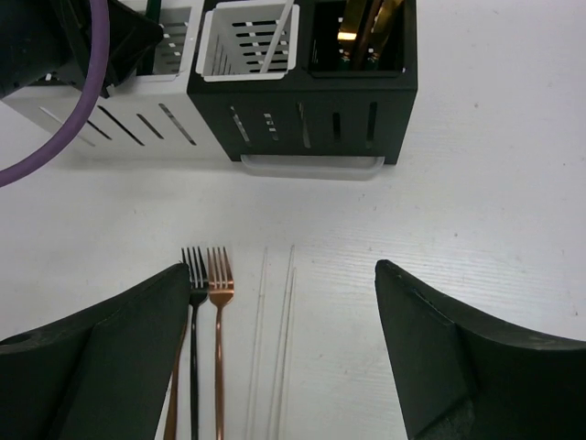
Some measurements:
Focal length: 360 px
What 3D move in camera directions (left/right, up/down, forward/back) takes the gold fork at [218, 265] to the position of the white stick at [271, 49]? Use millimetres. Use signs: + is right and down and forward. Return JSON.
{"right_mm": 59, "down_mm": -205, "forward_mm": -49}
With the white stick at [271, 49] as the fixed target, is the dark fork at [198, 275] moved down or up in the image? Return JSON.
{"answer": "up"}
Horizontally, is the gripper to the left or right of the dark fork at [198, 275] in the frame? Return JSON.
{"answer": "right"}
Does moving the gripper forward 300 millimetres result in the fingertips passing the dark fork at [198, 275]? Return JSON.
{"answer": true}
